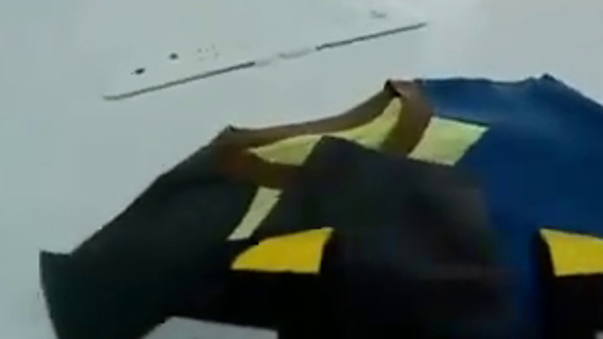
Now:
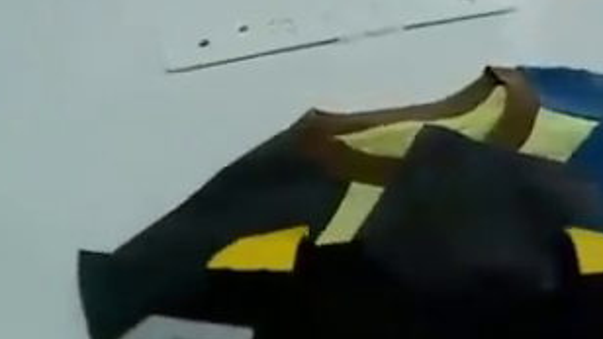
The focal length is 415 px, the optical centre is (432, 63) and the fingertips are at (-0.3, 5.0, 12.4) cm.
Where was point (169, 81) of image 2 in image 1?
[107, 107]
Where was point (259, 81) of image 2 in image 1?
[185, 103]
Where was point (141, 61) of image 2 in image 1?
[85, 89]
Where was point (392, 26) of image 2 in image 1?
[306, 47]
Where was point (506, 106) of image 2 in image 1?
[400, 117]
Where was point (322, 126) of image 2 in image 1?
[236, 140]
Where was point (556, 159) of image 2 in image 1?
[444, 163]
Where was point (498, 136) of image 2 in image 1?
[391, 144]
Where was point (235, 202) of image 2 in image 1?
[166, 208]
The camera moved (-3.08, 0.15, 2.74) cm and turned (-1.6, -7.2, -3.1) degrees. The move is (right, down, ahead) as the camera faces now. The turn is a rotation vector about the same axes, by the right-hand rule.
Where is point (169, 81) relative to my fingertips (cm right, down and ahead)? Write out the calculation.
In image 1: (107, 107)
Lens distortion: too large to triangulate
Depth by eye ≈ 23.2 cm
Right of the camera ≈ -17.3 cm
Down from the camera ≈ 1.2 cm
From the fingertips = (right, down, depth) − fingertips = (-17.3, 1.2, 23.2) − (-0.3, 5.0, 12.4) = (-17.0, -3.8, 10.8) cm
Would closing now pinch that exact spot? no
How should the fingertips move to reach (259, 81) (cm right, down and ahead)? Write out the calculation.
In image 1: (185, 103)
Lens distortion: too large to triangulate
Depth by eye ≈ 24.4 cm
Right of the camera ≈ -10.9 cm
Down from the camera ≈ 1.1 cm
From the fingertips = (right, down, depth) − fingertips = (-10.9, 1.1, 24.4) − (-0.3, 5.0, 12.4) = (-10.6, -3.9, 12.0) cm
Would closing now pinch that exact spot? no
